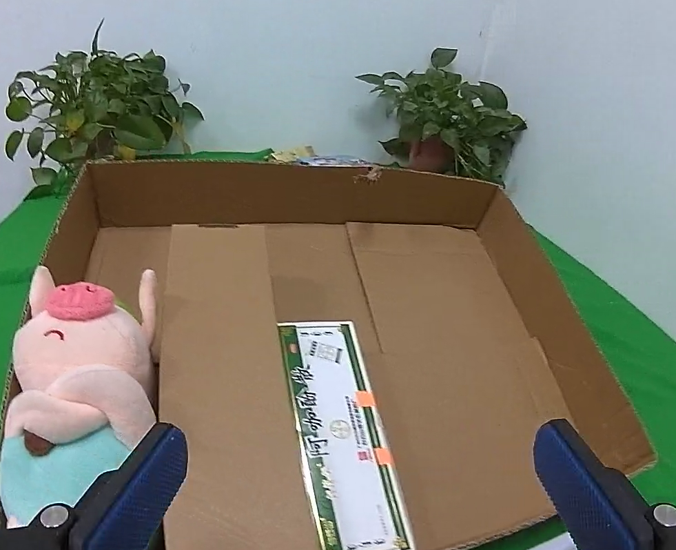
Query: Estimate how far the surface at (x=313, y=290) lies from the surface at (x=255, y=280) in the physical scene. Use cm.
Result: 9.6 cm.
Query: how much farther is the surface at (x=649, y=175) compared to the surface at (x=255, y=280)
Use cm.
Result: 34.6 cm.
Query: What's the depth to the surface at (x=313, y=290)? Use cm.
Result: 42.0 cm.
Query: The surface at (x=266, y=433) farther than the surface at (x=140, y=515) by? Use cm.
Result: 17.1 cm.
